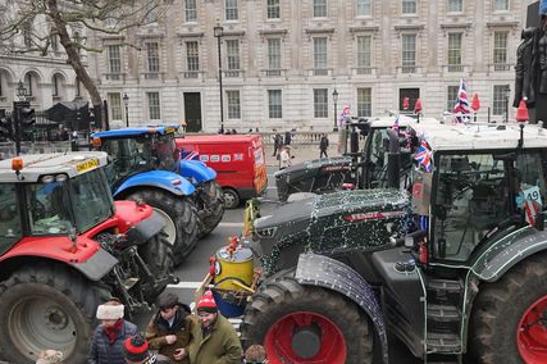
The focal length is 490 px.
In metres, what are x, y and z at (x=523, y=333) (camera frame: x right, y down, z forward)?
(2.57, 1.53, 4.82)

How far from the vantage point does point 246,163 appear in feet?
47.3

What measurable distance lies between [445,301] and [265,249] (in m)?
2.02

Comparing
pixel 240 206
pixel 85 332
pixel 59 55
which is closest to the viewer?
pixel 85 332

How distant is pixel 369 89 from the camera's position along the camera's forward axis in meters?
32.7

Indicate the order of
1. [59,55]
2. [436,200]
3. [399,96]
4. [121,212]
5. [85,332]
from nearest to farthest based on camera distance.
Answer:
[436,200] < [85,332] < [121,212] < [399,96] < [59,55]

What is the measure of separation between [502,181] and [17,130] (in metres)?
20.5

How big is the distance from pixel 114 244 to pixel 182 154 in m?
7.04

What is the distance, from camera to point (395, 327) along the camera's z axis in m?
5.33

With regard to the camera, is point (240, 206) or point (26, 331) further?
point (240, 206)

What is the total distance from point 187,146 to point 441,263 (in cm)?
1062

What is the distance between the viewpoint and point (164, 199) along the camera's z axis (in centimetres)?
1005

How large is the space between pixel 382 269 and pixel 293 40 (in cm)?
3015

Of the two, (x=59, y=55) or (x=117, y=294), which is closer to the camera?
(x=117, y=294)

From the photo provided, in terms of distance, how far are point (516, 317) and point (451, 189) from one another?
4.43 feet

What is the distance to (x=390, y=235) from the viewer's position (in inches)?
209

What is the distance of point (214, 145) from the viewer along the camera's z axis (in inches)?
573

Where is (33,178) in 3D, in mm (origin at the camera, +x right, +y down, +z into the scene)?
(-2659, -77, 5954)

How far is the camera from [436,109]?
31.8 metres

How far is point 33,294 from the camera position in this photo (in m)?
5.71

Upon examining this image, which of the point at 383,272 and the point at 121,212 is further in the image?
the point at 121,212

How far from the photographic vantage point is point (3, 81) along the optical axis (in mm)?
43700

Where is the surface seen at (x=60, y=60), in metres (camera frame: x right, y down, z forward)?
(-19.85, -11.86, 48.66)
